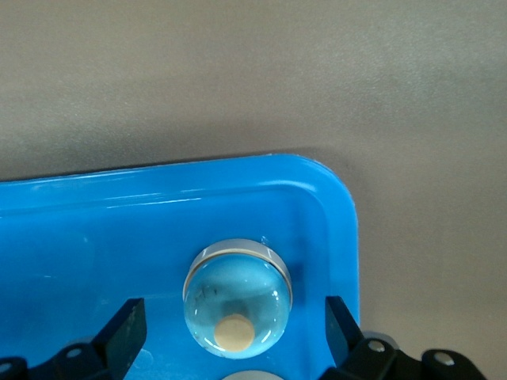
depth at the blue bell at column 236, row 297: 15.1 cm
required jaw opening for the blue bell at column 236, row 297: 5.8 cm
